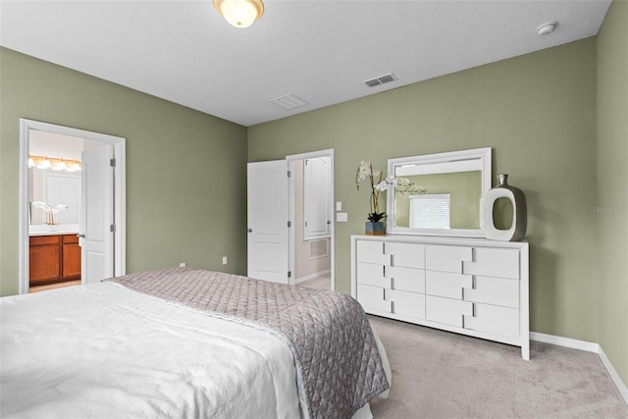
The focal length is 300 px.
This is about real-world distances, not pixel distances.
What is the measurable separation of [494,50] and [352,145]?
1.75m

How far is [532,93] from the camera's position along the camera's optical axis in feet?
9.19

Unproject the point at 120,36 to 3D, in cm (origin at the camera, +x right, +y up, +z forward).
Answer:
(-161, 143, 251)

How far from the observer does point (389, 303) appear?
3125 mm

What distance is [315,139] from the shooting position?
4.29m

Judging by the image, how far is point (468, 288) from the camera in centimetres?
268

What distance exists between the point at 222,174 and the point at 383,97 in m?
2.59

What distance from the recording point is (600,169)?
2.43 meters

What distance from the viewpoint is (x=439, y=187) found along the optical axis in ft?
10.9

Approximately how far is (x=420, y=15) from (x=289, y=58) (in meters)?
1.20

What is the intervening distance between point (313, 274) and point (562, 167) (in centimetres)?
387

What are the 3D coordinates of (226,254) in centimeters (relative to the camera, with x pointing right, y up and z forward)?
(-137, -70, 472)

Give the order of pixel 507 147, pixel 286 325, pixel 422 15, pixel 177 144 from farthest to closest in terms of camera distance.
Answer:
pixel 177 144 → pixel 507 147 → pixel 422 15 → pixel 286 325

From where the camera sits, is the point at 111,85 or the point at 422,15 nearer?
the point at 422,15

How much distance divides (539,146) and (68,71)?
15.1ft

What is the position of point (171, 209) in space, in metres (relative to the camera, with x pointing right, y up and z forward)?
(-1.86, 0.00, 3.96)

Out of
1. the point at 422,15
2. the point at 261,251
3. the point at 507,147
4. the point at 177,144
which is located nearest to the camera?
the point at 422,15

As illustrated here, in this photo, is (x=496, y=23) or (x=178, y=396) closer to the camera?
(x=178, y=396)

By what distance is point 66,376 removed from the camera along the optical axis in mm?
908

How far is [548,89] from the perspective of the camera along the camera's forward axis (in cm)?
273

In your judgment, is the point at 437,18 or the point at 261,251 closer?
the point at 437,18

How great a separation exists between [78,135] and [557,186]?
183 inches

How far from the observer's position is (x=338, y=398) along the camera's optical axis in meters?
1.33
